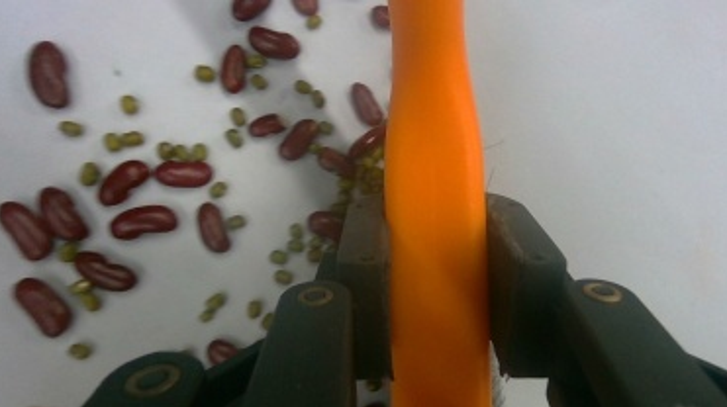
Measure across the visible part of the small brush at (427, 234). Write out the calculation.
Physical span ≈ 1.8 cm
Opposite edges: (391, 236), (485, 233)
Span in the image = sqrt((485 - 391)^2 + (236 - 233)^2) = 94 px
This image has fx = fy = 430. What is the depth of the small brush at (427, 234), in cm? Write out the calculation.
Distance from the camera = focal length * physical span / span in the image = 430 * 1.8 / 94 = 8.2 cm
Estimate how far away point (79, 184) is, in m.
0.12
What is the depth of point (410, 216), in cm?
7.8
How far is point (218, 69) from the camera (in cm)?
13.2
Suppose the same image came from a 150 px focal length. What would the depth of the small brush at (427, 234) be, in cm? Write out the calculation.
Distance from the camera = focal length * physical span / span in the image = 150 * 1.8 / 94 = 2.9 cm
